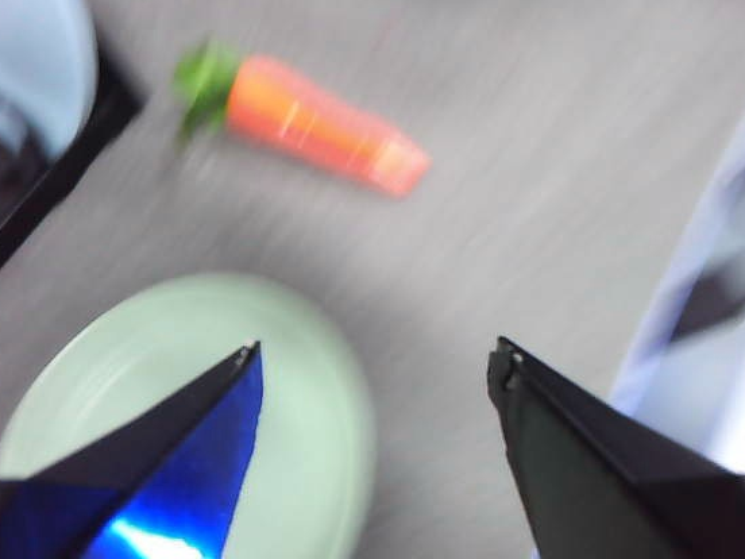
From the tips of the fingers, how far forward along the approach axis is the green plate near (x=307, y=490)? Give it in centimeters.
approximately 14.8 centimeters
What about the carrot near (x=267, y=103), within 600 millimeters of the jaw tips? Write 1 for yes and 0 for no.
1
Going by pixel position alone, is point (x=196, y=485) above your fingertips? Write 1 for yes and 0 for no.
0
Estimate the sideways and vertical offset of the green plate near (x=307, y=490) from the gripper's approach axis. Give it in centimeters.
3.9 centimeters to the left; 17.4 centimeters down
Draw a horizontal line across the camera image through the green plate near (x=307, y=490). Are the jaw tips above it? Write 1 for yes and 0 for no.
1
